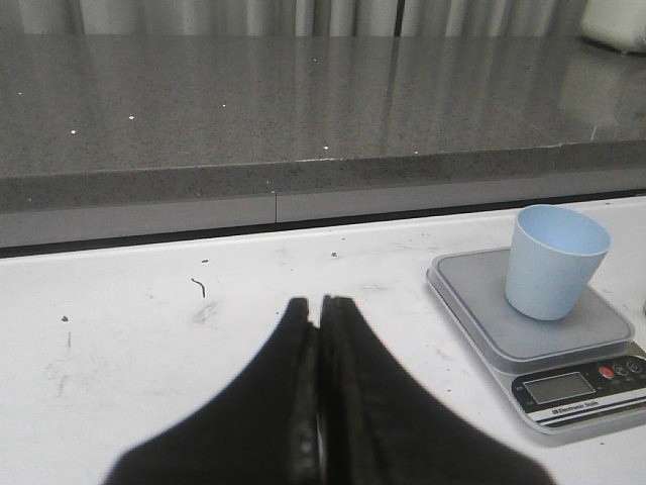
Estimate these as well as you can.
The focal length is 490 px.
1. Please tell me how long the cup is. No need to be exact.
100 mm, roughly.
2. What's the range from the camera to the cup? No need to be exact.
The cup sits about 401 mm away.
